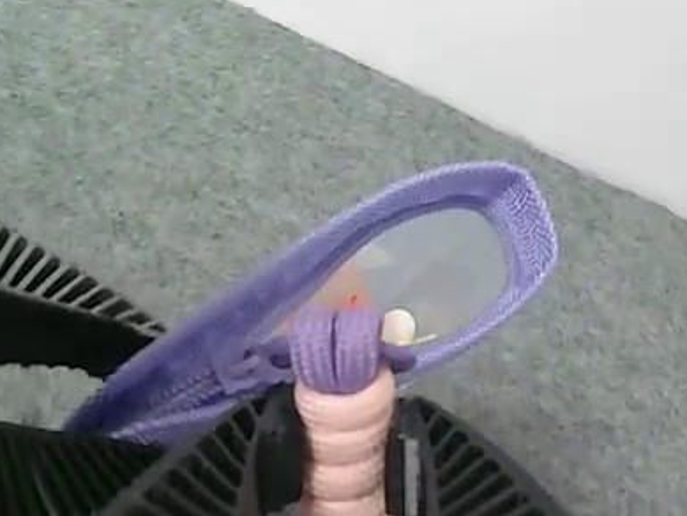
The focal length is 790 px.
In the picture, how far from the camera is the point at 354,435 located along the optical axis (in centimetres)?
10.7

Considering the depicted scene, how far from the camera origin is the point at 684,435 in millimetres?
416

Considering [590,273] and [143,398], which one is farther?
[590,273]

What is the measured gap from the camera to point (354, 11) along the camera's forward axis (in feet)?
1.760

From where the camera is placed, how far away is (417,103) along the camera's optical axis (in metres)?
0.542

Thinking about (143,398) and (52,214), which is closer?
(143,398)

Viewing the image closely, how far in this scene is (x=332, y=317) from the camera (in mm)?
104

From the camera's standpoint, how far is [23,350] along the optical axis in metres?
0.157

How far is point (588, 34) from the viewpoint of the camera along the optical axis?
48.2 centimetres

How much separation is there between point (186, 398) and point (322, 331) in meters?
0.069

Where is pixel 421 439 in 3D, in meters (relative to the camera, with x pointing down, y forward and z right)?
(0.024, 0.107, 0.010)

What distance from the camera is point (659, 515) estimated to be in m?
0.382

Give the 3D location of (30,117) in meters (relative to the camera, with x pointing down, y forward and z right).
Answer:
(-0.077, 0.454, -0.171)

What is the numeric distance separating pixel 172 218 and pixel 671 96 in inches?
12.25

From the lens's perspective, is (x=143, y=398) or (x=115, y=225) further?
(x=115, y=225)

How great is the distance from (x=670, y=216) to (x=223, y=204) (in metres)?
0.299

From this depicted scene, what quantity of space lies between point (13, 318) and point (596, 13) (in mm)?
418
